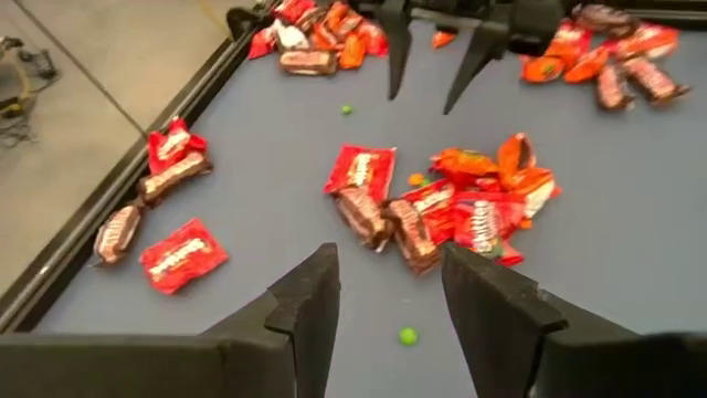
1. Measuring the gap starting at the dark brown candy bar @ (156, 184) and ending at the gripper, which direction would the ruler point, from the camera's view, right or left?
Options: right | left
right
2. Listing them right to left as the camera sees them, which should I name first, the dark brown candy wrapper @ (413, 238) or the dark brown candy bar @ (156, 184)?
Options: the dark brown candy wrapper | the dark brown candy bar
the dark brown candy wrapper
